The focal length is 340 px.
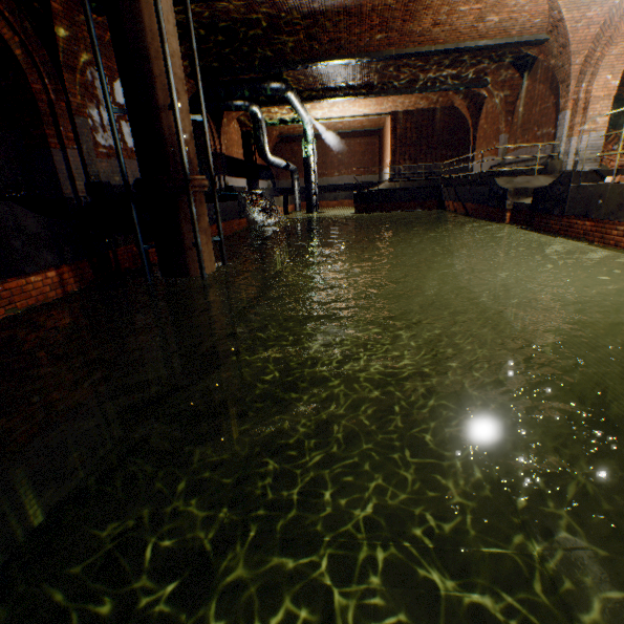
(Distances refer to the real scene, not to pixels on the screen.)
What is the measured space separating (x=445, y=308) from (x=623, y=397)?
8232mm

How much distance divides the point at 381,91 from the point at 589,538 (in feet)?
57.4

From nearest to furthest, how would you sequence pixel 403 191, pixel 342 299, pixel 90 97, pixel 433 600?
pixel 433 600 → pixel 90 97 → pixel 342 299 → pixel 403 191

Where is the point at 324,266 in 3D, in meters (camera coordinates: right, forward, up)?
(0.93, 24.80, 3.34)

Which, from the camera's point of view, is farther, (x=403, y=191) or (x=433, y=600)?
(x=403, y=191)

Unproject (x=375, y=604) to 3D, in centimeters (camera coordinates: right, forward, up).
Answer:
(89, 468, -409)

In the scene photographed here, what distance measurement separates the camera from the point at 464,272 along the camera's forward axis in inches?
613

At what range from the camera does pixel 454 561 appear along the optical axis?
5047 millimetres

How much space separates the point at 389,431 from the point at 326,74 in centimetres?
1429

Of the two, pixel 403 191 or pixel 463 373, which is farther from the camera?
pixel 403 191

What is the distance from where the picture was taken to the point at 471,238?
14.5 meters

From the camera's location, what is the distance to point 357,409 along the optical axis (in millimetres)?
8959

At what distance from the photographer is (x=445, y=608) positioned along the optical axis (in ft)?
15.0

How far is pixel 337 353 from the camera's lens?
12095mm

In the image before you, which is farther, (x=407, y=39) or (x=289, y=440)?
(x=407, y=39)

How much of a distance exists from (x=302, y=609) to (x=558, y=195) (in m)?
9.95

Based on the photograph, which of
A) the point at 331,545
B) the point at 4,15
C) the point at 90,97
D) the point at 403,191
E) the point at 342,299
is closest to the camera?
the point at 331,545

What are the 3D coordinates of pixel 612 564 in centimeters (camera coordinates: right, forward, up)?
(423, 469, -355)

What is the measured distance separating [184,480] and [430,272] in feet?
56.6

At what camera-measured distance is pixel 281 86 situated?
1371 centimetres

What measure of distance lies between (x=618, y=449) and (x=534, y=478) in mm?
1562

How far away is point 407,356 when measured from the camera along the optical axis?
37.9ft

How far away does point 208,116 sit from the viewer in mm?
16115
